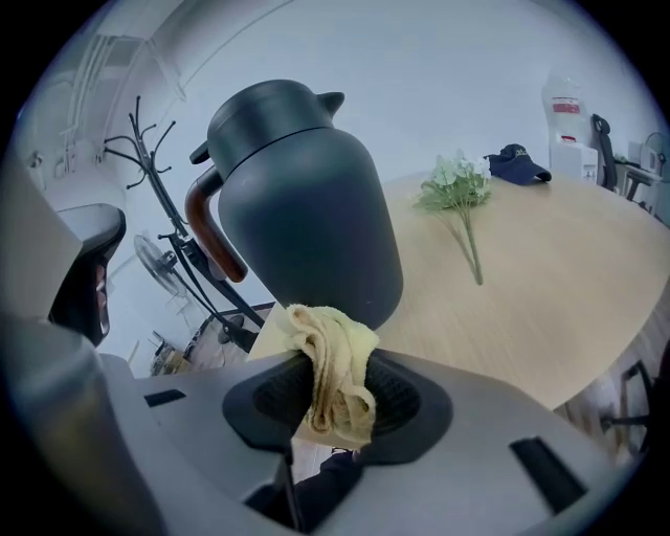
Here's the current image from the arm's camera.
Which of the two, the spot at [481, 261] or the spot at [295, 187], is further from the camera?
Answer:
The spot at [481, 261].
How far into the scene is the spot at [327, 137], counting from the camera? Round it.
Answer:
7 cm.
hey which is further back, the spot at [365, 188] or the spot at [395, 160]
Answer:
The spot at [395, 160].
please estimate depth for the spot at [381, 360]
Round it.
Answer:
9 cm.
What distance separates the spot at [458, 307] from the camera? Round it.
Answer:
13 cm.
